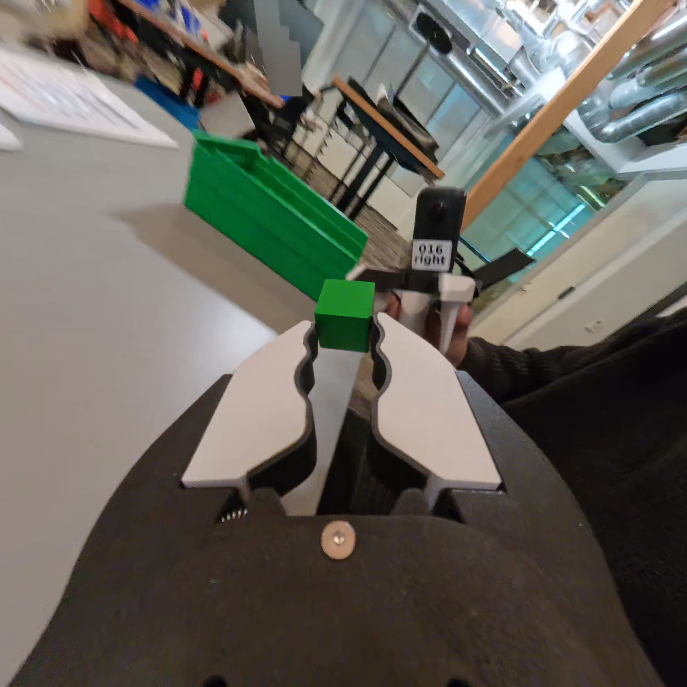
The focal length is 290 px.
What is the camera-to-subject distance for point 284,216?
41.9 cm

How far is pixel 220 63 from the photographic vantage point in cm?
215.0

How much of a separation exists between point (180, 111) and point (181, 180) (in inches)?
106.16

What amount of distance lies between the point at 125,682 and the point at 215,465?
33mm

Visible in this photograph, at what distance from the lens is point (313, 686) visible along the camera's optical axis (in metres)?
0.036

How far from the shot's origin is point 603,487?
22.2cm

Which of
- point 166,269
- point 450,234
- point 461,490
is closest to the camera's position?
point 461,490

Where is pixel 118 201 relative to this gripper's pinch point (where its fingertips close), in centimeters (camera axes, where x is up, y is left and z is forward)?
(16.7, 28.0, 21.5)

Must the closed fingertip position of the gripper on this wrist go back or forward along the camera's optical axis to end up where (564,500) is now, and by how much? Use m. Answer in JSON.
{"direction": "back", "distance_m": 0.085}

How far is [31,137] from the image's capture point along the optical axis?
1.127ft

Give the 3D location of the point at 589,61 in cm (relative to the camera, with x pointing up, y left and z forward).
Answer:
(202.9, -177.4, 207.6)

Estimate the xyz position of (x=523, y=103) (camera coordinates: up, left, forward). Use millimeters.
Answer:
(3091, -2320, 3719)

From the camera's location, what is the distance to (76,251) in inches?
10.64

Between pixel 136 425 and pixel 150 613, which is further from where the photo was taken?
pixel 136 425

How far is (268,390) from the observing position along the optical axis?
87 mm

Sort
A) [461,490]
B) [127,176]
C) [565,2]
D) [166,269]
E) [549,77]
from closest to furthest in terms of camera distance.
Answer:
[461,490] → [166,269] → [127,176] → [565,2] → [549,77]

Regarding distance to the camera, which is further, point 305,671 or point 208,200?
point 208,200

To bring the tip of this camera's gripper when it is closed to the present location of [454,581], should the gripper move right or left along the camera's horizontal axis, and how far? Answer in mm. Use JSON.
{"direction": "right", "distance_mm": 18}

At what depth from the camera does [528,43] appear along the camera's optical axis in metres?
3.318

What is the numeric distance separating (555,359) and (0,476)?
1.729 feet

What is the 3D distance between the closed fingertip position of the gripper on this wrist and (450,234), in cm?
20.0

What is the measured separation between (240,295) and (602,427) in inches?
16.17

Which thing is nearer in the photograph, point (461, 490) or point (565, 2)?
point (461, 490)

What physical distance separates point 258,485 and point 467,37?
590.0cm

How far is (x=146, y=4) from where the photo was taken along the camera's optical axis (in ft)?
5.479

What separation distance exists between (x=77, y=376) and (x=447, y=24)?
245.00 inches

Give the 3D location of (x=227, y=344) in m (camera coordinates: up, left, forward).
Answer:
(-0.001, 0.123, 0.306)
